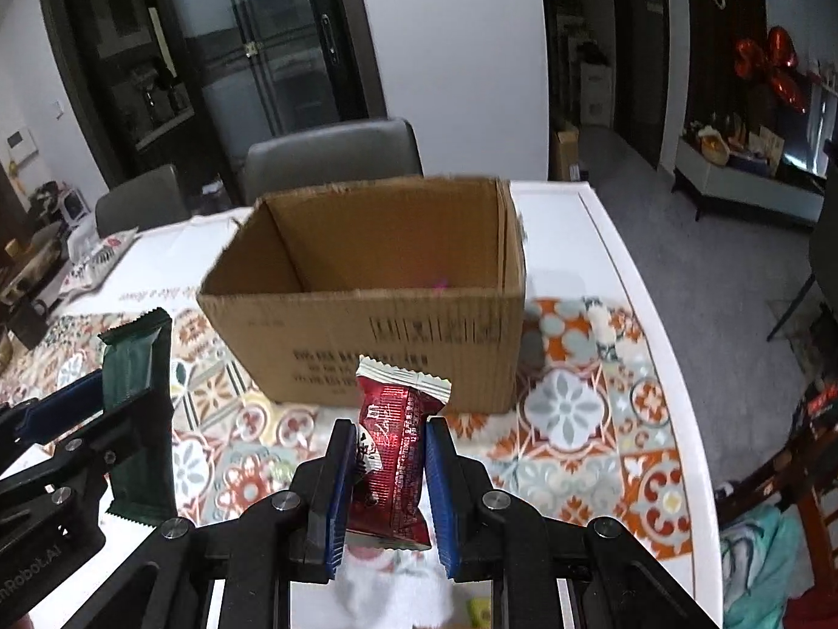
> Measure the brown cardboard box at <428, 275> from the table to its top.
15 centimetres
